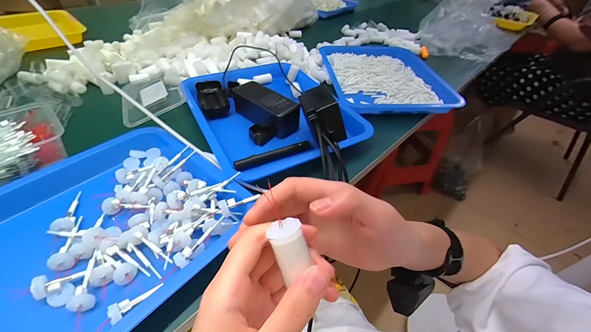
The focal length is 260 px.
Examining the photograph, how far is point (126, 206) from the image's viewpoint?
31.4 cm

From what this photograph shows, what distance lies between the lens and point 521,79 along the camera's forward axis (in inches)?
57.70

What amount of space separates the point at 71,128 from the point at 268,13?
21.26 inches

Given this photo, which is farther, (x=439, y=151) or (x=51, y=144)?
(x=439, y=151)

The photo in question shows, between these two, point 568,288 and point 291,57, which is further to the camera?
point 291,57

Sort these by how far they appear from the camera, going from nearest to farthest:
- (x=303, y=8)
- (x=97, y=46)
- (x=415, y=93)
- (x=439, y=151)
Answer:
(x=415, y=93)
(x=97, y=46)
(x=303, y=8)
(x=439, y=151)

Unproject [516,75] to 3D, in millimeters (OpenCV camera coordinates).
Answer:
(1259, -518, 1469)

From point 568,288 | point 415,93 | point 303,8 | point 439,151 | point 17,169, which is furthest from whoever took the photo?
point 439,151

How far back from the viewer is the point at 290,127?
45.4 centimetres

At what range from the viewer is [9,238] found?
34.7cm

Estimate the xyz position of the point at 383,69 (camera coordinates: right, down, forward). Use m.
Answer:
(0.223, -0.245, 0.652)

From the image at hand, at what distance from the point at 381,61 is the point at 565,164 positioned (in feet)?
7.50

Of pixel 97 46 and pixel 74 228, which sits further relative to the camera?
pixel 97 46

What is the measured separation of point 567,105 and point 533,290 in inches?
67.24

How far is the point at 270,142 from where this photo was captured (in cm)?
44.5

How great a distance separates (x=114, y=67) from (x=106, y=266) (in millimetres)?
466

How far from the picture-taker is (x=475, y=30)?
2.370 feet

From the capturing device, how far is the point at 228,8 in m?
0.67

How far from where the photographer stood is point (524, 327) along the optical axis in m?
0.24

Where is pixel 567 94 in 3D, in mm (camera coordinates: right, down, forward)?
(1428, -375, 1352)

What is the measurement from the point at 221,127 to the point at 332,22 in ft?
2.60

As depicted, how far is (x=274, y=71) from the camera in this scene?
23.72 inches

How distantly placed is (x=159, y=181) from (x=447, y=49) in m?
0.86
